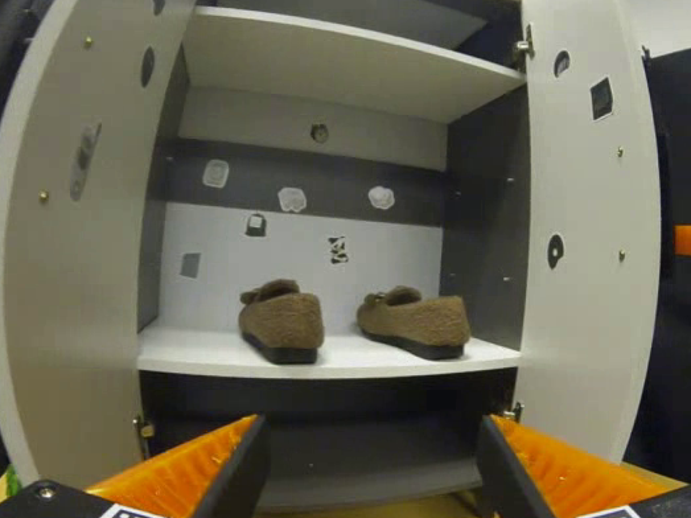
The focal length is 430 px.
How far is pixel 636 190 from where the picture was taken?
0.319 m

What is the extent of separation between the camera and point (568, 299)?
0.413 metres

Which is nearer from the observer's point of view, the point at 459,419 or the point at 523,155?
the point at 523,155

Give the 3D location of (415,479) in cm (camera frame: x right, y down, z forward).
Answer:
(8.4, 32.3, 47.1)

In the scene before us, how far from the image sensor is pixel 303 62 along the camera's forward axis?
54.6 cm

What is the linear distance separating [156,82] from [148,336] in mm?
344

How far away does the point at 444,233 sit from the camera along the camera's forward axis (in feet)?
2.449

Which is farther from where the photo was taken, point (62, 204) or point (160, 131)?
point (160, 131)

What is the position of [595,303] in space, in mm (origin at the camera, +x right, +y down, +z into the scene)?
(250, 54, 371)

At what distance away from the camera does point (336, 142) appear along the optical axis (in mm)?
698

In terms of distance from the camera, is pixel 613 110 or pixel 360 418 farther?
pixel 360 418

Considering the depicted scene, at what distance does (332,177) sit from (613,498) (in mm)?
672

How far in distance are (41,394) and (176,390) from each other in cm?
52.6

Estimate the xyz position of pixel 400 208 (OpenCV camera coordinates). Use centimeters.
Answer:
(9.8, -10.2, 73.5)

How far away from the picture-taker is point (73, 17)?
0.445 ft

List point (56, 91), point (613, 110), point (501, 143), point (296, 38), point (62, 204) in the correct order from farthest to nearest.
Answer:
point (501, 143), point (296, 38), point (613, 110), point (62, 204), point (56, 91)

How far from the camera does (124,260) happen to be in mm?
331

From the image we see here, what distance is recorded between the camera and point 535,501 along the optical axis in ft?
0.275

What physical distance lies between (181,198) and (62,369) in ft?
1.638

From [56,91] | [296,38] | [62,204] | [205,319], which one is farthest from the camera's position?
[205,319]

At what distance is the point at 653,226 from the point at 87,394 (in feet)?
1.535

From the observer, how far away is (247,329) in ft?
1.677
